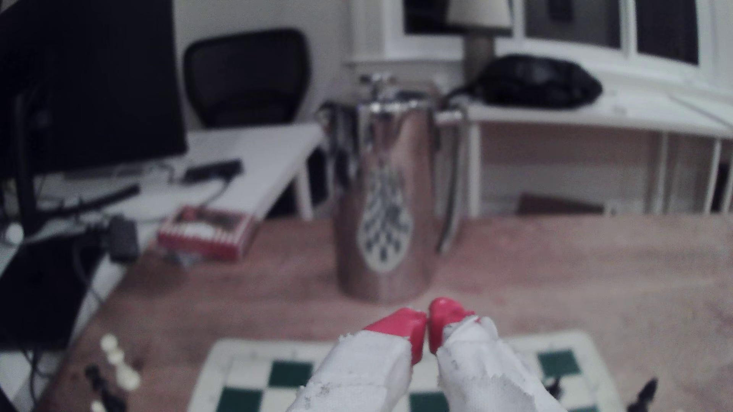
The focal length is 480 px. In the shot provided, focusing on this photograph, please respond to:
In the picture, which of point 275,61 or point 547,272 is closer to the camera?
point 547,272

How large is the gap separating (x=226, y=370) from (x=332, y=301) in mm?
111

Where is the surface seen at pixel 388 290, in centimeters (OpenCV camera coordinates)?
(0.3, 6.1, 37.8)

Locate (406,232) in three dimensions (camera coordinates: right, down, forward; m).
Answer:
(0.016, 0.012, 0.357)

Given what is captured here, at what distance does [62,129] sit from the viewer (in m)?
0.457

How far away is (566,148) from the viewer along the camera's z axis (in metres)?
1.539

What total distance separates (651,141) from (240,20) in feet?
5.056

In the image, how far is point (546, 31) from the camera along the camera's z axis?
1398 millimetres

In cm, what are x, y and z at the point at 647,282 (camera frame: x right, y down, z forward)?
(24.9, 6.3, 38.0)

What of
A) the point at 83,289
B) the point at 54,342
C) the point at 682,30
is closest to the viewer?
the point at 54,342

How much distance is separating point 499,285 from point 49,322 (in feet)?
1.417

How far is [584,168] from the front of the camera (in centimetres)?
156.8

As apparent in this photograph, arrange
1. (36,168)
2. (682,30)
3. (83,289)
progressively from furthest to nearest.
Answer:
1. (682,30)
2. (36,168)
3. (83,289)

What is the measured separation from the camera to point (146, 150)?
48.5 centimetres

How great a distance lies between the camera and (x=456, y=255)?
17.12 inches

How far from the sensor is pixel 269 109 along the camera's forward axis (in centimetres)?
146.7

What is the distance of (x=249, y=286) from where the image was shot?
40.6cm

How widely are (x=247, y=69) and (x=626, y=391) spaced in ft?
4.659

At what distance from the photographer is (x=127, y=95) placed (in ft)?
1.488

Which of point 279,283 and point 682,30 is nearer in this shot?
point 279,283

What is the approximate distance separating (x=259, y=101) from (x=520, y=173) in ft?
3.021

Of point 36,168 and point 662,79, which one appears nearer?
point 36,168

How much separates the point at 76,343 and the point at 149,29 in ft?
1.129
